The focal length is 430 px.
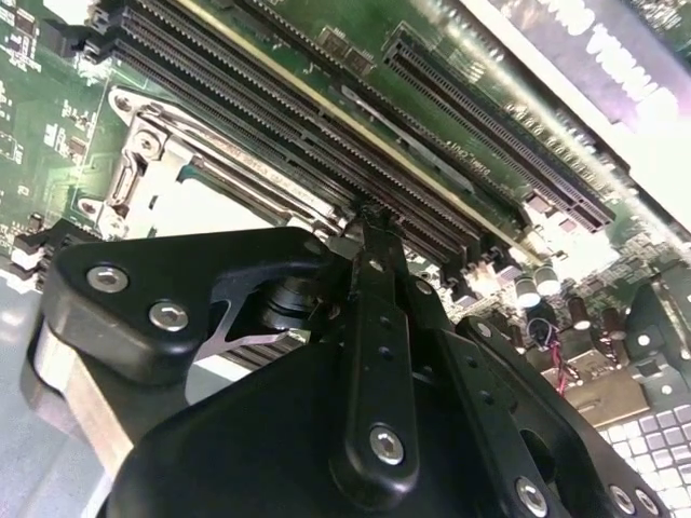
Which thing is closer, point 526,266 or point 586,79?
point 586,79

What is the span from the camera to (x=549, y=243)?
155 mm

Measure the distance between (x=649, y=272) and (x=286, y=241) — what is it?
139 millimetres

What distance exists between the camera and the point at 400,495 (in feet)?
0.19

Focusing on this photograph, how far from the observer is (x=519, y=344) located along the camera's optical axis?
18.1 cm

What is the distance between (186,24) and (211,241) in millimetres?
68

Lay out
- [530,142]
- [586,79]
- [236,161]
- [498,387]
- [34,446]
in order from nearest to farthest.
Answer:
[586,79], [498,387], [530,142], [236,161], [34,446]

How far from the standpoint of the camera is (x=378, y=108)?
0.12 metres

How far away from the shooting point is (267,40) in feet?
0.33

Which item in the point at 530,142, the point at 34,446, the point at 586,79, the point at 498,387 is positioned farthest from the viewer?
the point at 34,446

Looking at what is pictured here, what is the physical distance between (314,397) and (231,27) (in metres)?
0.08

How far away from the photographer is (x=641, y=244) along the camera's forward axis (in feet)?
0.49

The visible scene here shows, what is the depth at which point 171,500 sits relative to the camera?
0.05 metres

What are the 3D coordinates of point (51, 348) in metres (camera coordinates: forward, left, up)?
(0.071, 0.049, -0.015)

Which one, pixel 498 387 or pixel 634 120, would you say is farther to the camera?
pixel 498 387

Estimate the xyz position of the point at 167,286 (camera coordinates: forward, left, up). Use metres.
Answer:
(0.076, 0.031, -0.005)

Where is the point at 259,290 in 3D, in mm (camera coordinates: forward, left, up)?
(105, 20, -8)

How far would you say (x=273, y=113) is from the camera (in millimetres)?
133

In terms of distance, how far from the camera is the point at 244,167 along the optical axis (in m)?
0.15

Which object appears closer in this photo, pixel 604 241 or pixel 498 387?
pixel 498 387

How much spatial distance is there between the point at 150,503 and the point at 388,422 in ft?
0.11

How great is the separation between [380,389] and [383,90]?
89mm

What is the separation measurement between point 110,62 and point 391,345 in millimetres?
122
